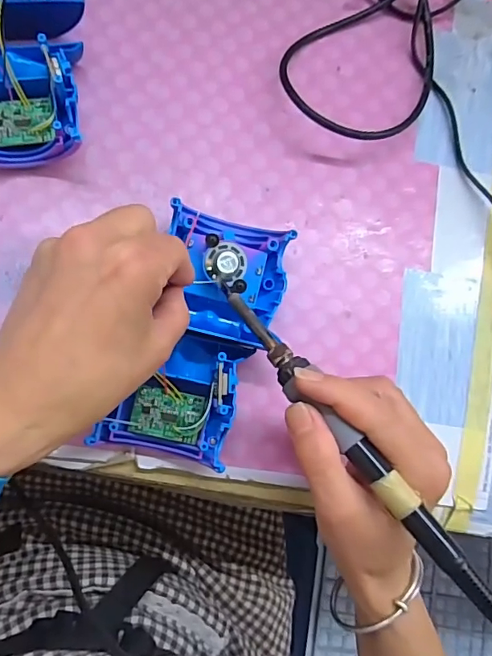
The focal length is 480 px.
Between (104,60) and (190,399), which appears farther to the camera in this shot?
(104,60)

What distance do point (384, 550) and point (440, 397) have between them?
5.55 inches

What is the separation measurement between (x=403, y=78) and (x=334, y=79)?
5.3cm

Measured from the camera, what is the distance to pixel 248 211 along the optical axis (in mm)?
345

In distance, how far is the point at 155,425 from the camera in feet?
0.944

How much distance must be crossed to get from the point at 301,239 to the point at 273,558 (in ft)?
1.064

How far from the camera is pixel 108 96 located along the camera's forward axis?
33.9cm

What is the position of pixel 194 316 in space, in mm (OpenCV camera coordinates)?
(-34, -7, 314)

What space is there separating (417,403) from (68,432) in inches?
9.70

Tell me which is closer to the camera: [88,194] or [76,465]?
[76,465]

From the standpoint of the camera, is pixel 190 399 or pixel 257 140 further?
pixel 257 140

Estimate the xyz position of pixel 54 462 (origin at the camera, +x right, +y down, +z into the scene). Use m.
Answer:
(-0.121, 0.085, 0.286)

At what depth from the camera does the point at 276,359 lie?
26.3 cm

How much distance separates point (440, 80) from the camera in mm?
390

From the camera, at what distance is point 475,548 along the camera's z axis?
826mm

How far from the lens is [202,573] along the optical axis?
437 millimetres

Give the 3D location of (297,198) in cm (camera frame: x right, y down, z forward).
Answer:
(3.6, -9.2, 35.3)

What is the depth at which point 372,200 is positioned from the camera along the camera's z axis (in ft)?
1.193

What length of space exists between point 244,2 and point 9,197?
0.228m

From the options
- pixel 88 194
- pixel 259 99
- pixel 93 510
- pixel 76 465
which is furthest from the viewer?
pixel 93 510

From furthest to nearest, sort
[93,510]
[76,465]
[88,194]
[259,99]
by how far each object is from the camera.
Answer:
[93,510] → [259,99] → [88,194] → [76,465]

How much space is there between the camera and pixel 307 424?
240 mm
